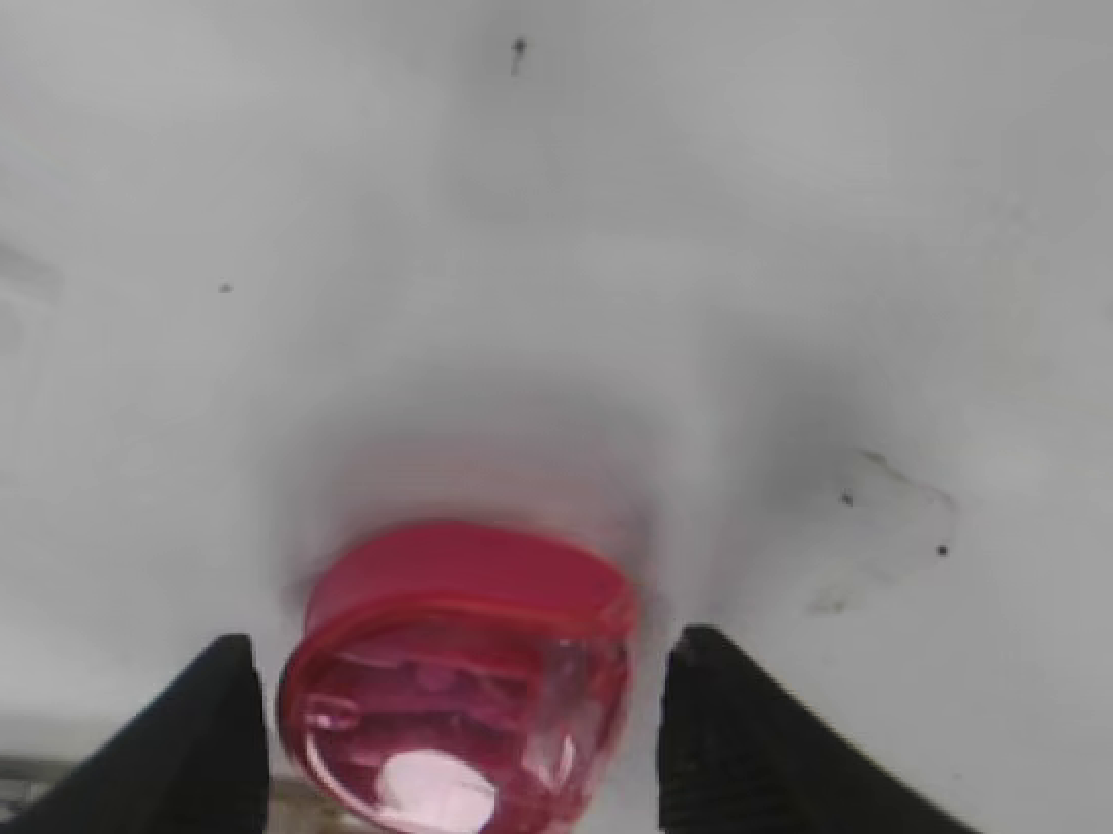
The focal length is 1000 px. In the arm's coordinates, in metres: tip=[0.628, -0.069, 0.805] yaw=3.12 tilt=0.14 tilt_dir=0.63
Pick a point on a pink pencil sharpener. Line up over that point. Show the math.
Pink pencil sharpener: at (458, 690)
Spot straight below the gripper: (456, 659)
Offset right in the picture: about 0.001 m
Offset up in the picture: about 0.000 m
Picture right, in the arm's axes = (cos(yaw), sin(yaw)) = (cos(3.12), sin(3.12)) = (-1.000, 0.022)
Picture up, in the arm's axes = (-sin(yaw), cos(yaw)) = (-0.022, -1.000)
Move = offset right * picture right + offset up * picture up = 0.001 * (-1.000, 0.022) + 0.000 * (-0.022, -1.000) = (-0.001, 0.000) m
Target = tip + move = (0.628, -0.069) + (-0.001, 0.000) = (0.627, -0.069) m
Distance to move = sqrt((-0.001)^2 + 0.000^2) = 0.001 m
Already lined up (within 0.02 m)? 0.001 < 0.02, so yes
